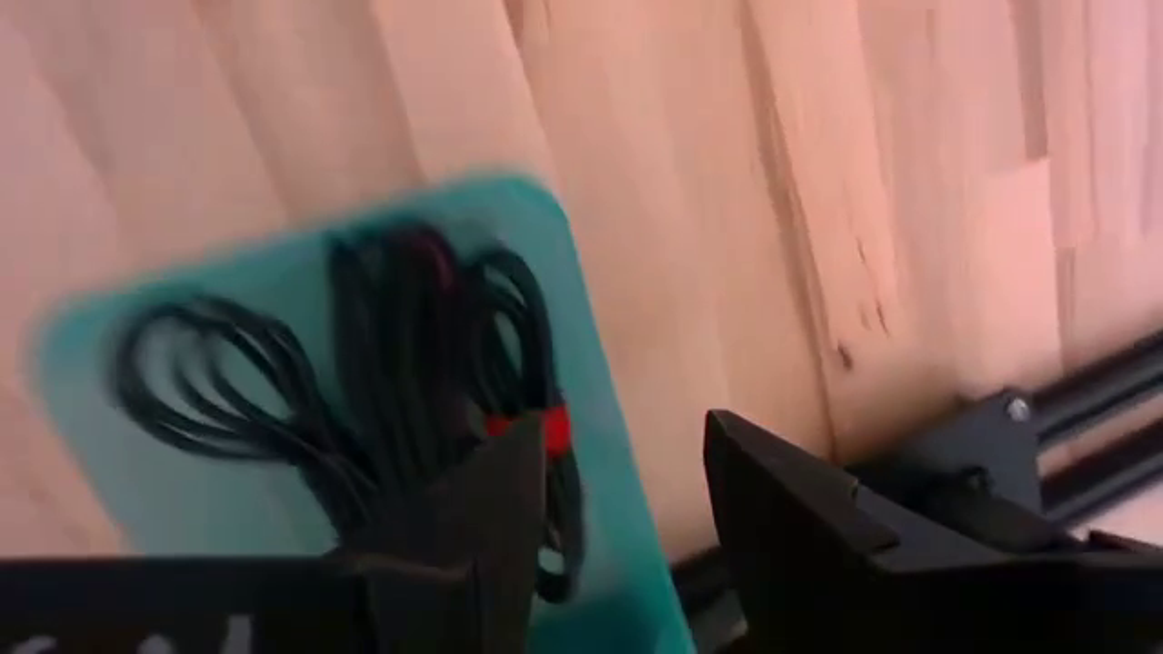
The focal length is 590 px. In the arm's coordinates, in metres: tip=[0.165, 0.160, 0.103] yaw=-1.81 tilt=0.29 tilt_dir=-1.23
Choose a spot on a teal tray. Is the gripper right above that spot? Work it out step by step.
Teal tray: at (82, 384)
Going straight down, the gripper lands at: (539, 327)
Error right in the picture: about -0.143 m
Error up in the picture: about -0.012 m
Picture right, in the arm's axes = (cos(yaw), sin(yaw)) = (cos(-1.81), sin(-1.81)) = (-0.237, -0.972)
Picture up, in the arm's axes = (-sin(yaw), cos(yaw)) = (0.972, -0.237)
Move = error right * picture right + error up * picture up = -0.143 * (-0.237, -0.972) + (-0.012) * (0.972, -0.237) = (0.022, 0.142) m
Target = tip + move = (0.165, 0.160) + (0.022, 0.142) = (0.187, 0.302) m
Length of the move = sqrt(0.022^2 + 0.142^2) = 0.144 m
Lined up (within 0.02 m)? 0.144 >= 0.02, so no
